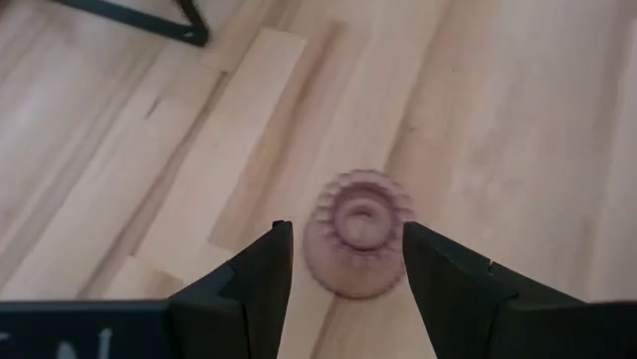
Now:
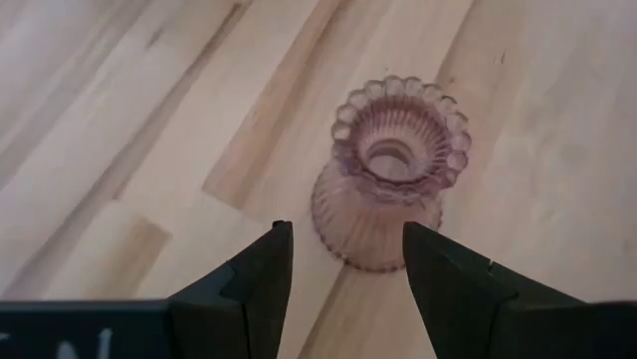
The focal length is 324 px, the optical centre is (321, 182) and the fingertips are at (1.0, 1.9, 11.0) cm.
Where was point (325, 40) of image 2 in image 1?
[304, 99]
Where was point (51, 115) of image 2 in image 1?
[69, 179]
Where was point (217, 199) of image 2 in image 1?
[222, 249]
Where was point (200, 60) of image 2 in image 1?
[197, 123]
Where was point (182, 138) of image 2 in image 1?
[187, 197]
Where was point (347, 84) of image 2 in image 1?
[325, 140]
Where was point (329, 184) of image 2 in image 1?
[317, 230]
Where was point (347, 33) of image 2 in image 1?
[321, 94]
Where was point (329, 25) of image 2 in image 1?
[306, 87]
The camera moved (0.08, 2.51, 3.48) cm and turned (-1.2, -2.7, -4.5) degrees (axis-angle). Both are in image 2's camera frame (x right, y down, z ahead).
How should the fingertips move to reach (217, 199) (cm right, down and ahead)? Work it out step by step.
In image 1: (222, 249)
Lens distortion: small
Without the rotation = (222, 249) rotated by (1.2, 2.7, 4.5) degrees = (234, 234)
Disparity in y = 234 - 199 = 35 px
Pixels from centre = 234 - 182 = 52 px
Depth = (focal length · move down - pixels from centre · move ahead) / disparity = (324 · 2.51 - 52 · 3.48) / 35 = (813.24 - 180.96) / 35 = 632.28 / 35 = 18.1 cm
Right of the camera = (x - centre x) · depth / focal length = (217 - 321) · 18.1 / 324 = -5.8 cm
Down from the camera = (y - centre y) · depth / focal length = (199 - 182) · 18.1 / 324 = 0.9 cm
From the fingertips = (right, down, depth) - fingertips = (-5.8, 0.9, 18.1) - (1.0, 1.9, 11.0) = (-6.8, -1.0, 7.1) cm
Would the fingertips close on that exact spot? no
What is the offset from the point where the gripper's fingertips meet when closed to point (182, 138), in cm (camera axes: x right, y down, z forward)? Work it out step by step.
In image 1: (187, 197)
Lens distortion: small
Without the rotation = (187, 197) rotated by (1.2, 2.7, 4.5) degrees = (204, 180)
Disparity in y = 180 - 138 = 42 px
Pixels from centre = 180 - 182 = -2 px
Depth = (focal length · move down - pixels from centre · move ahead) / disparity = (324 · 2.51 - (-2) · 3.48) / 42 = (813.24 - (-6.96)) / 42 = 820.2 / 42 = 19.5 cm
Right of the camera = (x - centre x) · depth / focal length = (182 - 321) · 19.5 / 324 = -8.4 cm
Down from the camera = (y - centre y) · depth / focal length = (138 - 182) · 19.5 / 324 = -2.6 cm
From the fingertips = (right, down, depth) - fingertips = (-8.4, -2.6, 19.5) - (1.0, 1.9, 11.0) = (-9.4, -4.5, 8.5) cm
Would the fingertips close on that exact spot? no
